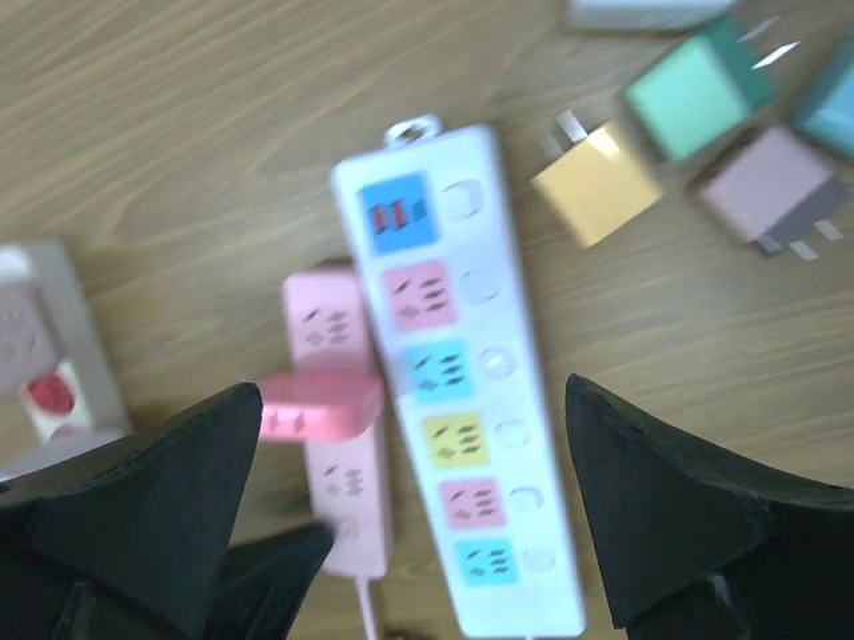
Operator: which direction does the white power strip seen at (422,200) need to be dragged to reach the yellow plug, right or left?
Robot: Right
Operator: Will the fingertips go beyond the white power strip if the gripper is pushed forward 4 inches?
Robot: No
